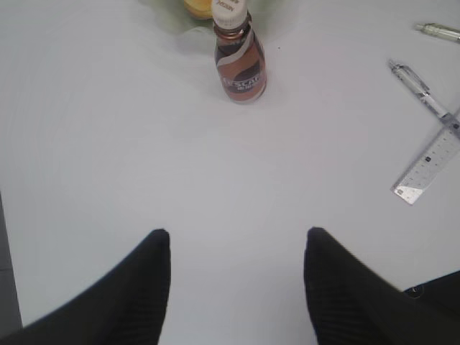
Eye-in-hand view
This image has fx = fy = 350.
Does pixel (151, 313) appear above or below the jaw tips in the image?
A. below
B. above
A. below
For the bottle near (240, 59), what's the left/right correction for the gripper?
right by 0.2 inches
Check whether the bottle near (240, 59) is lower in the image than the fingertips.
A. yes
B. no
B. no
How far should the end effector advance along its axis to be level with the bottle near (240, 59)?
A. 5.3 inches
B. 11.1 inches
B. 11.1 inches
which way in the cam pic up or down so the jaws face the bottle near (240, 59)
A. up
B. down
A. up
